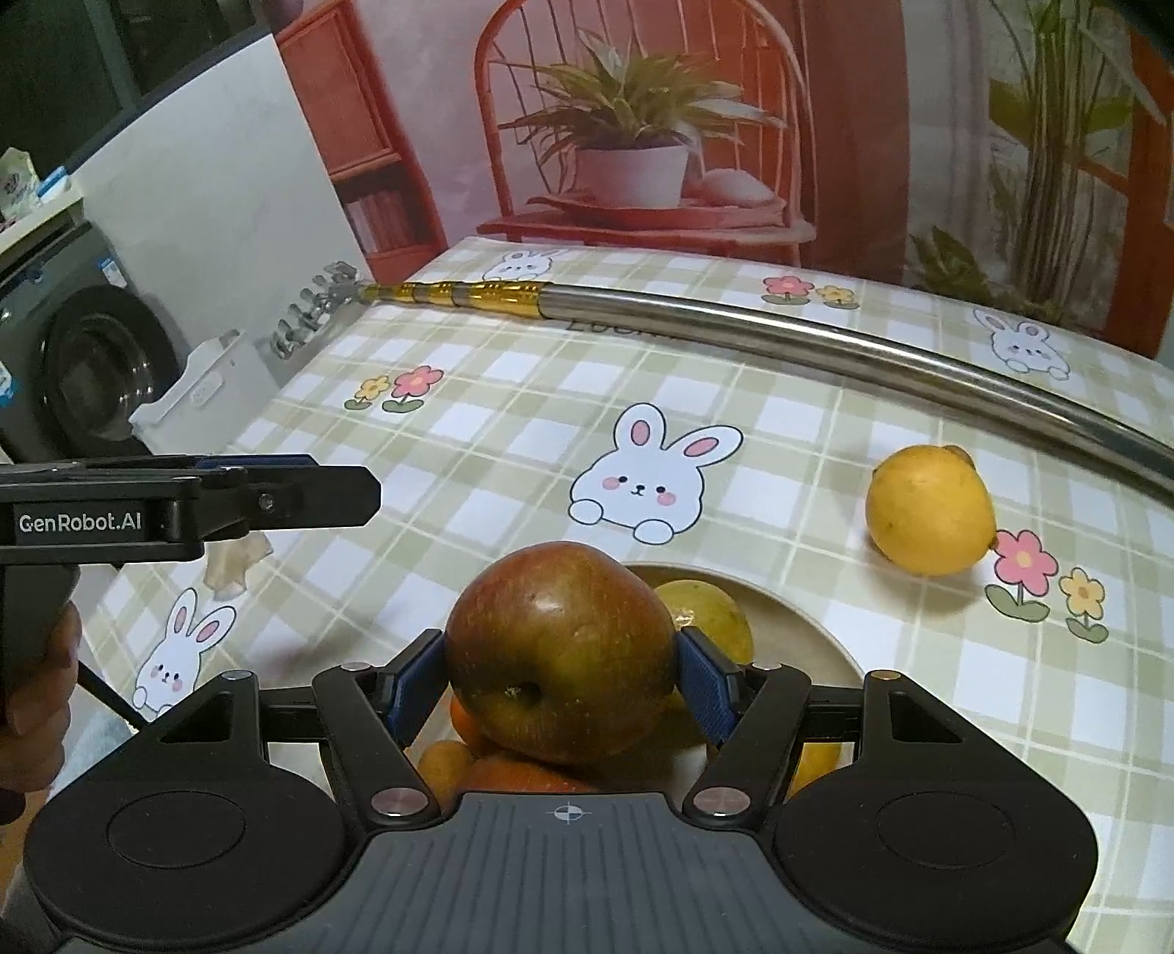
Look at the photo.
Any idea how wide the apple is?
=> around 5.3 centimetres
The apple or the bowl: which one is farther away from the camera?
=> the bowl
How much distance separates the camera from the lemon?
=> around 19.2 centimetres
